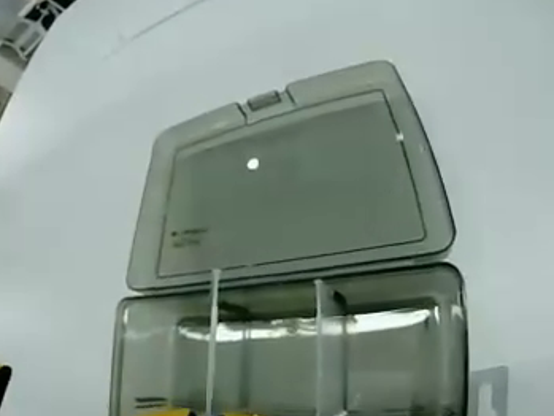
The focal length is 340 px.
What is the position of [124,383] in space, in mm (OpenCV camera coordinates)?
(-75, 88, 140)

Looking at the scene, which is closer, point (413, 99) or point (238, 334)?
point (238, 334)

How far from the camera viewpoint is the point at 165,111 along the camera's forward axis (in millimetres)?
285

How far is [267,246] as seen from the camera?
15.7cm

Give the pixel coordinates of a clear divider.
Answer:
(215, 335)

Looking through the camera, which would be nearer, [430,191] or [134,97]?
[430,191]

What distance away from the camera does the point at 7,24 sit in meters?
2.111

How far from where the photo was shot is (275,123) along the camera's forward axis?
192 millimetres

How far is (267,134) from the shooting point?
19.1cm

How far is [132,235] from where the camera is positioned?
0.237 meters

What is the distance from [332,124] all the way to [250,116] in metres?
0.053

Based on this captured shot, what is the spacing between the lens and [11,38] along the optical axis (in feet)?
7.424

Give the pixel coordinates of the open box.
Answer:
(457, 381)

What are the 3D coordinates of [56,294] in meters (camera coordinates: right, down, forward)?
(-0.200, 0.075, 0.251)

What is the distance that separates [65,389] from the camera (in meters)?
0.202

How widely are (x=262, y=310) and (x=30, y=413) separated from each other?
0.262m

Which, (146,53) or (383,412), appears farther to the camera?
(146,53)

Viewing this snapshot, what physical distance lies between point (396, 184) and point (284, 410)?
0.395 feet

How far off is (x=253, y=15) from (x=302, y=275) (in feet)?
0.917
